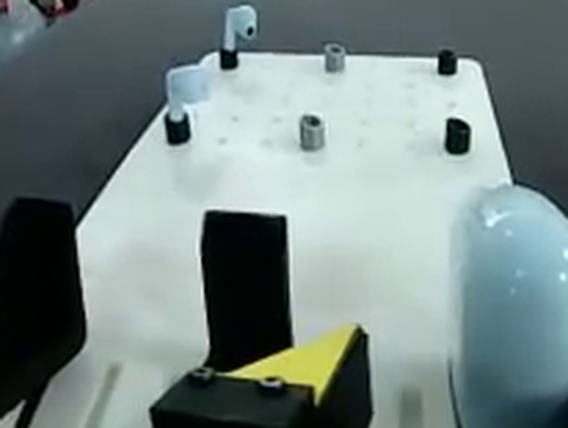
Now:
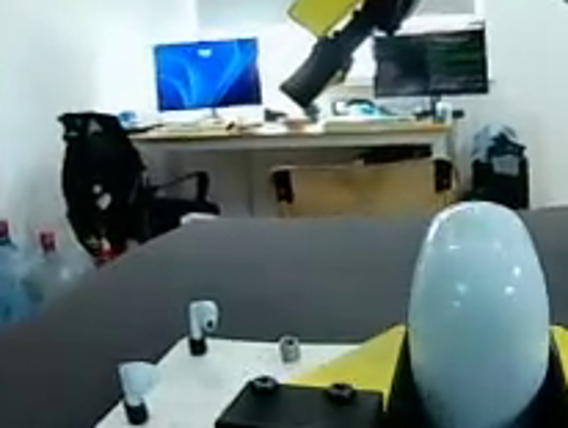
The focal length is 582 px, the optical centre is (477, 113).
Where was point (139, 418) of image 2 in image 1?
[180, 136]
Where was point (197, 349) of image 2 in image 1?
[228, 63]
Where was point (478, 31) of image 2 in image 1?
out of view
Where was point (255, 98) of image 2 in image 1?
out of view
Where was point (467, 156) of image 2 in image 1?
out of view
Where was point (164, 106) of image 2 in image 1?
out of view
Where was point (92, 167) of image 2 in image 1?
out of view
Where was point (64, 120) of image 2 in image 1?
out of view
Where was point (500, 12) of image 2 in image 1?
out of view
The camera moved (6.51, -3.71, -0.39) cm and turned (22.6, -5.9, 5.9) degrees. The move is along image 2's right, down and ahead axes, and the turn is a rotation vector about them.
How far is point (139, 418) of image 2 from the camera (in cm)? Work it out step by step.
In image 1: (180, 136)
Lens distortion: too large to triangulate
Depth ≈ 21.4 cm
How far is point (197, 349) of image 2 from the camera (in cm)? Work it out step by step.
In image 1: (228, 63)
Lens distortion: too large to triangulate
Depth ≈ 29.3 cm
